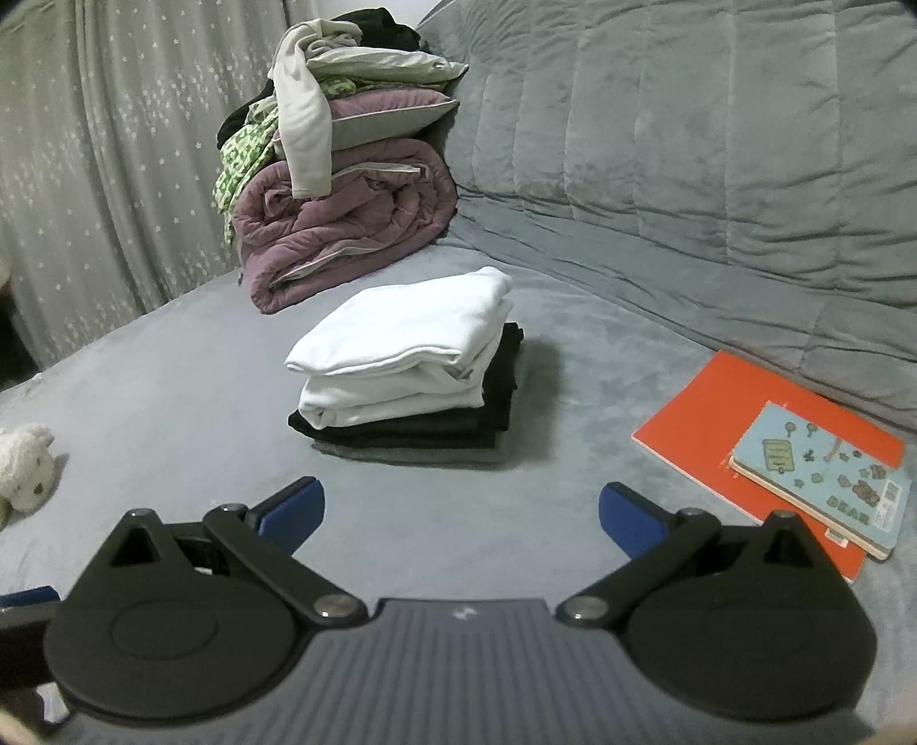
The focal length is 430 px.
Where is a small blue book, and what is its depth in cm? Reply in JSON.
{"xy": [788, 454], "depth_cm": 25.7}
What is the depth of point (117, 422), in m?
0.558
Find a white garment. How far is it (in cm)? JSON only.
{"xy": [402, 350], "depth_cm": 31.4}
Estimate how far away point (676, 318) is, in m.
0.435
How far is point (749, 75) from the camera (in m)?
0.283
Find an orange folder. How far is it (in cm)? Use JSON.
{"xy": [695, 433], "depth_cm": 31.9}
